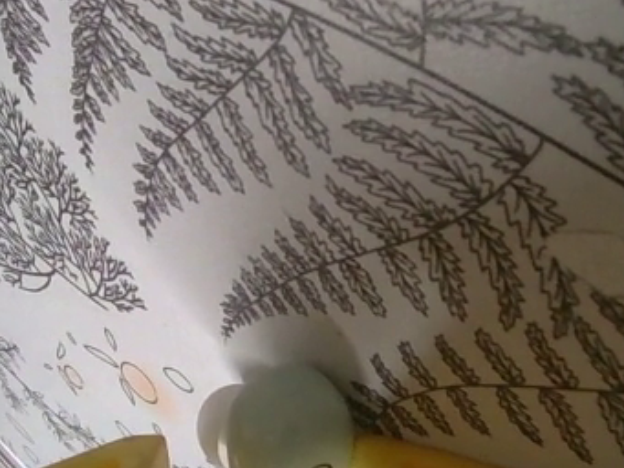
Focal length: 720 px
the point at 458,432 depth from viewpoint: 8.2 cm
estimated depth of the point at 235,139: 7.8 cm
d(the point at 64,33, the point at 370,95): 4.4 cm
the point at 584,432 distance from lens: 7.1 cm
